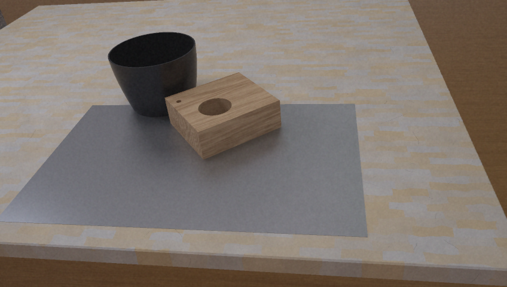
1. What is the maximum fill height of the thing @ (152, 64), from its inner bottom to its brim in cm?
10.3
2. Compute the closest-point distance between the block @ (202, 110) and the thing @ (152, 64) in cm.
1.3
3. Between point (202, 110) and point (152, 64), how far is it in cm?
21.3
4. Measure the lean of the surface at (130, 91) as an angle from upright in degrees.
10
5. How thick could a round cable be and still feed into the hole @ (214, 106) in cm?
5.5
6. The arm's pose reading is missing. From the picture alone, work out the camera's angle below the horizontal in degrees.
35
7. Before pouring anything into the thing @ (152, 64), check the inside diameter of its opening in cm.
15.1
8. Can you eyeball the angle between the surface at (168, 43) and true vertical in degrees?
5
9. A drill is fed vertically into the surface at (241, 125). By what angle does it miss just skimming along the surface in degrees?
0
